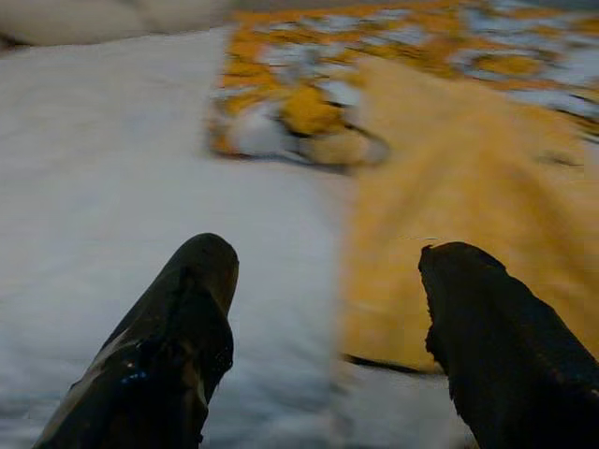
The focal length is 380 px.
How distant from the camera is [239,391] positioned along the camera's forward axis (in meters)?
0.296

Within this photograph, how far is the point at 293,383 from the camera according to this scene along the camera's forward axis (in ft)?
0.965

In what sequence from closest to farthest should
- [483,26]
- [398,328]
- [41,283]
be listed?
[398,328], [41,283], [483,26]

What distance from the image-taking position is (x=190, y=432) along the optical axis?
6.6 centimetres

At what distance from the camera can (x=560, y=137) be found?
1.105ft

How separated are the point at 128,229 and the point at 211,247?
0.326 metres

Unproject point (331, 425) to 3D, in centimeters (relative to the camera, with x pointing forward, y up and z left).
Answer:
(29.1, -15.7, -2.5)

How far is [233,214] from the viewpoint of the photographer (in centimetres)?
38.6

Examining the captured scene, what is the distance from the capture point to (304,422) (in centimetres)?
29.8

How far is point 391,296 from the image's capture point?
28.8cm

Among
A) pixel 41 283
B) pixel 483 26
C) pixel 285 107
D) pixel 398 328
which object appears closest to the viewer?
pixel 398 328

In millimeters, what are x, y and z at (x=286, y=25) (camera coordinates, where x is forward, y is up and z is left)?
(1038, 540, 33)

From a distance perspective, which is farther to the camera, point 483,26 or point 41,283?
point 483,26

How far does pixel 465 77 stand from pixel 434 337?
2.089ft

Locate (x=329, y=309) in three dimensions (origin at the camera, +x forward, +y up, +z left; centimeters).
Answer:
(30.2, -7.0, -2.5)

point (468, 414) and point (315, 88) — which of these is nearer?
point (468, 414)

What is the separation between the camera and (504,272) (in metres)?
0.079

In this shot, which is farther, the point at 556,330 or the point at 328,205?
the point at 328,205

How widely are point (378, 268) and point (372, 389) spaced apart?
0.090m

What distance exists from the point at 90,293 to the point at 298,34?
0.840 m

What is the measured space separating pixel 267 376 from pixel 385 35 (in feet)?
2.752

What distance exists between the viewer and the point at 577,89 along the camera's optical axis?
53.0 centimetres

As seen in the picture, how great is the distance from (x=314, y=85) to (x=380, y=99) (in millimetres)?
82
